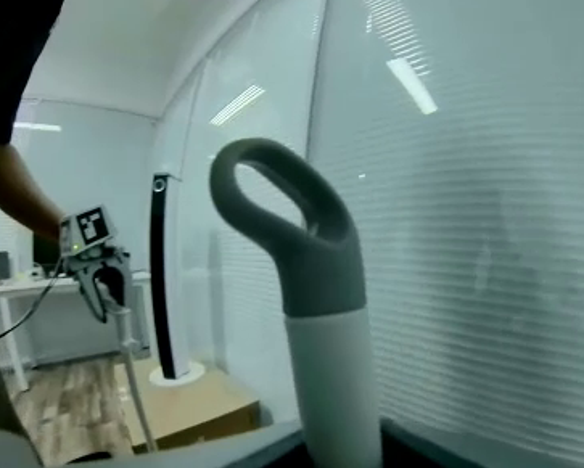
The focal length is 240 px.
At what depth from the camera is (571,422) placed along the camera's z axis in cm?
14.1

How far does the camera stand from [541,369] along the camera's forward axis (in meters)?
0.215

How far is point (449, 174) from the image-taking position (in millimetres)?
404

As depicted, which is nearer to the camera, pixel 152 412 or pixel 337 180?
pixel 337 180

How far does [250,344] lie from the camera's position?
34.72 inches

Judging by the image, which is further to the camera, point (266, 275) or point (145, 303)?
point (145, 303)

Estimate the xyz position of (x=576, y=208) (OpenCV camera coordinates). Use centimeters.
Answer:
(42.2, -7.9, 22.5)

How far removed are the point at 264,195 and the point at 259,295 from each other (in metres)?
0.334

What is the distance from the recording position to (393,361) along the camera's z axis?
43.8cm

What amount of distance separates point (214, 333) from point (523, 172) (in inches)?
49.77

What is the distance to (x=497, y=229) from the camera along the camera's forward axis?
32.2 cm

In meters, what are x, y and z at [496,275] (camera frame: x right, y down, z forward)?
(0.337, 0.052, 0.311)

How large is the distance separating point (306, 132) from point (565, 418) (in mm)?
905

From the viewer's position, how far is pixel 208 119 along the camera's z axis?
1367mm

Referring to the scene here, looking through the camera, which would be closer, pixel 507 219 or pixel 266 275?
pixel 507 219

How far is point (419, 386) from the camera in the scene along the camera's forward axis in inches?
15.01

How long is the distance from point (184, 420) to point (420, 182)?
958 mm
